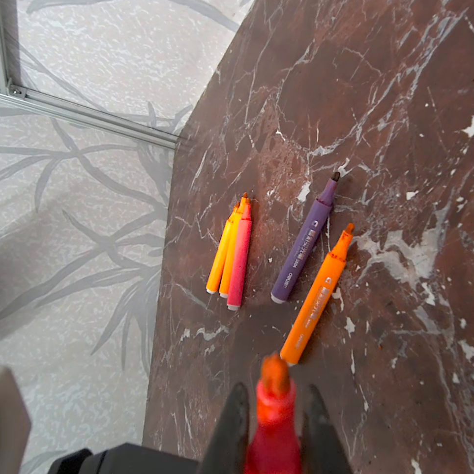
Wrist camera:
The range from the camera to the lone orange pen at 315,300 is 0.254 meters.
The lateral offset of the lone orange pen at 315,300 from the gripper fingertips is 0.037 meters right.
In this image, the purple pen at 303,249 sits on the gripper's right.
The gripper's remaining advance to be level with the purple pen at 303,249 is 0.177 meters.
